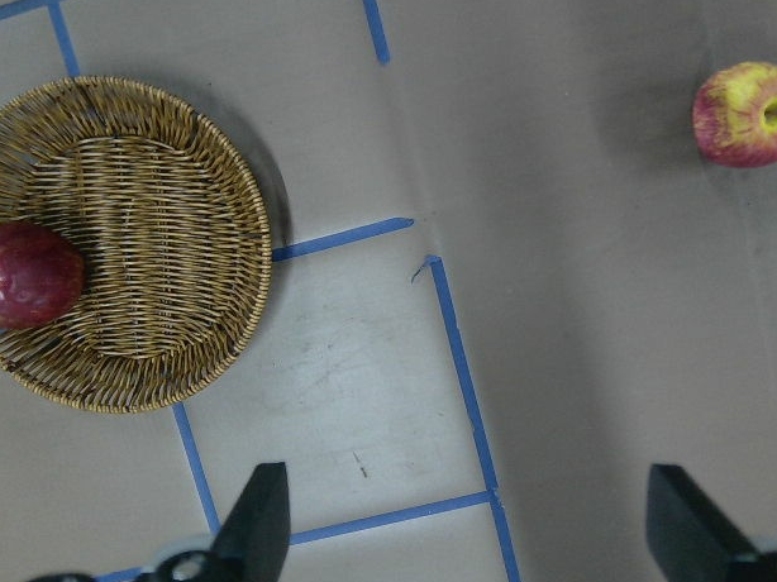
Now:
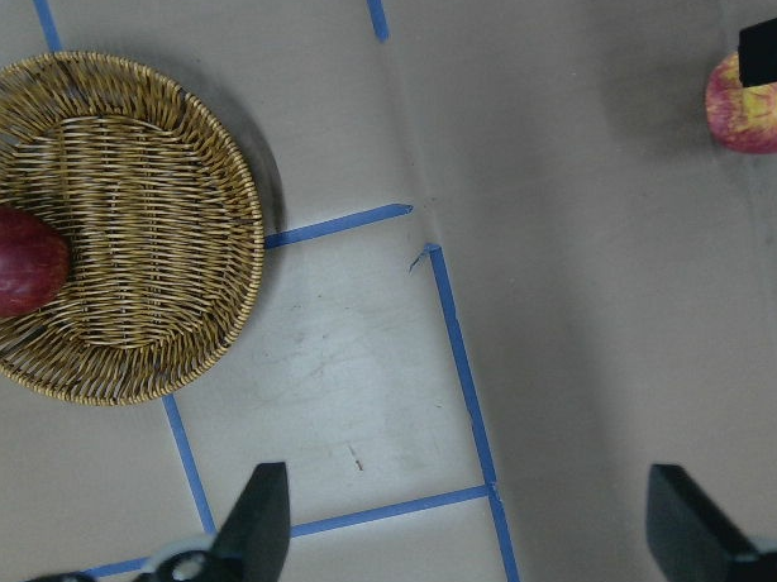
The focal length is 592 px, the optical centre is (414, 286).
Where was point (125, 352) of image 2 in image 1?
[137, 362]
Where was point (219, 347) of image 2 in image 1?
[228, 356]
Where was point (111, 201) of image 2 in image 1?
[126, 217]
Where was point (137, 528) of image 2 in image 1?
[147, 535]
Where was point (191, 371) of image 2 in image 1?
[201, 379]
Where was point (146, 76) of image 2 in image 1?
[160, 99]
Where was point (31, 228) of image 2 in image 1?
[49, 243]
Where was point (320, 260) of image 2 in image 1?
[326, 272]
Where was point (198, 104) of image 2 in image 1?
[209, 124]
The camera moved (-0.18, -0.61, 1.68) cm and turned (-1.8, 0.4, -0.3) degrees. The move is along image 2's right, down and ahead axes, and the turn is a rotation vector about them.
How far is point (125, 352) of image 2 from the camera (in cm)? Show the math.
Same point in image 1: (137, 362)
Lens distortion: small
Corrected for the turn = (137, 362) rotated by (1.8, -0.4, 0.3) degrees = (133, 342)
Shift in y = 342 - 352 = -10 px
Pixels from centre = 342 - 286 = 56 px
Depth = (focal length * move down - pixels from centre * move ahead) / shift = (592 * (-0.61) - 56 * 1.68) / (-10) = (-361.12 - 94.08) / (-10) = -455.2 / (-10) = 45.5 cm
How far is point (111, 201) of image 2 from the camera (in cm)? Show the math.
Same point in image 1: (126, 217)
Lens distortion: small
Corrected for the turn = (126, 217) rotated by (1.8, -0.4, 0.3) degrees = (120, 196)
Shift in x = 120 - 111 = 9 px, too small to triangulate
Depth by eye ~ 44.3 cm
